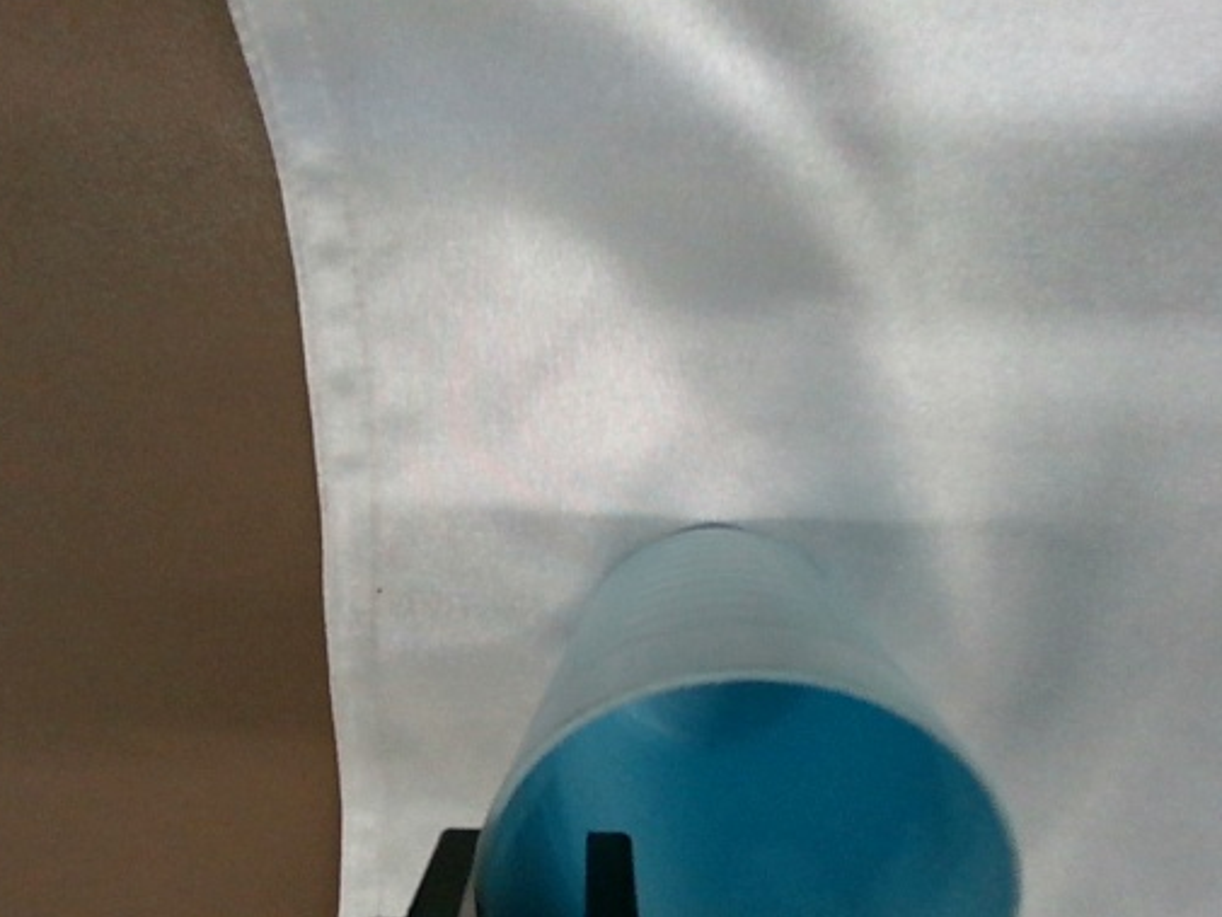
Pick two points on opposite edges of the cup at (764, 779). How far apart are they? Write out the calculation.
True size ≈ 7.4 cm
Edge pixels: (499, 794), (971, 769)
Apparent size = sqrt((971 - 499)^2 + (794 - 769)^2) = 473 px
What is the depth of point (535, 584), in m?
0.206
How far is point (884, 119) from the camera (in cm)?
16.5
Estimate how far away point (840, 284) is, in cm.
17.7
